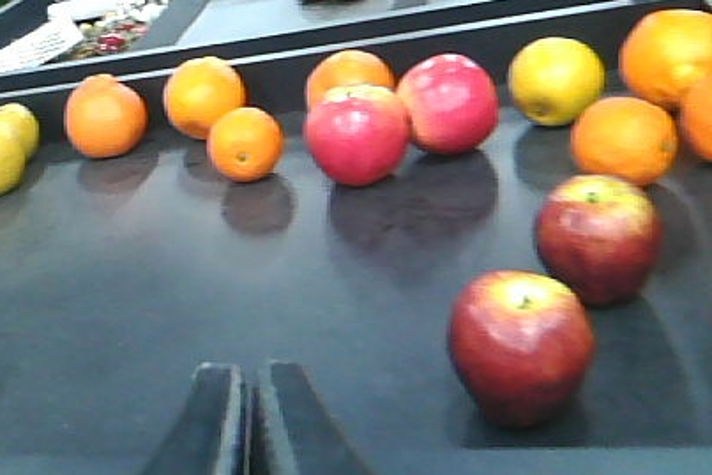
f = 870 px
Horizontally, the dark red apple at (518,336) is offset from the gripper to the right.
The remaining forward travel before the fingers are even with the dark red apple at (518,336) is 11.5 in.
